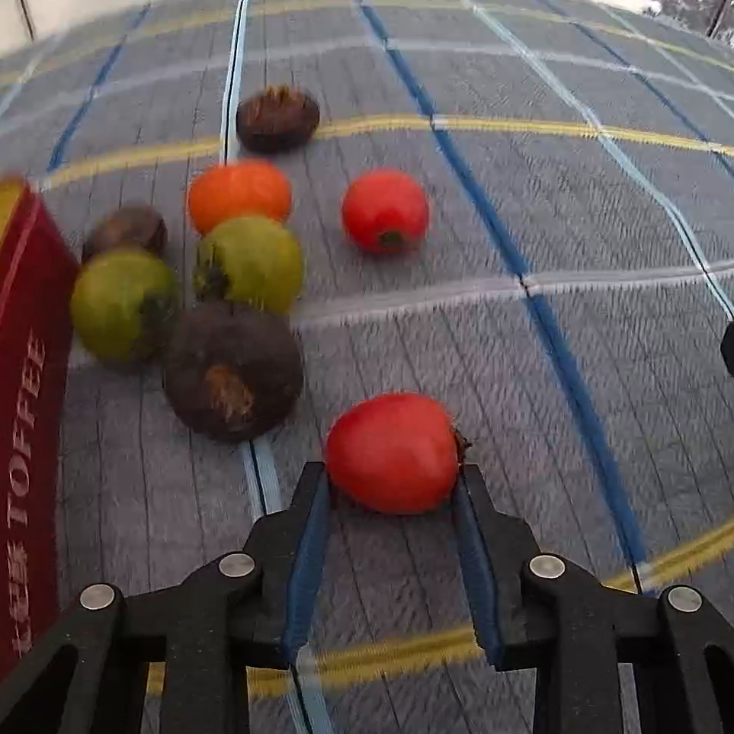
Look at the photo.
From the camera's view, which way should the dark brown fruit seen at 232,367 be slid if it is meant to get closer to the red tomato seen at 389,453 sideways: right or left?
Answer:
right
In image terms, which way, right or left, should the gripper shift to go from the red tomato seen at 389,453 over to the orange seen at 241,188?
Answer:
left
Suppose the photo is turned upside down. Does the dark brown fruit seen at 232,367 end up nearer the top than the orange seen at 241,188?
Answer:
yes
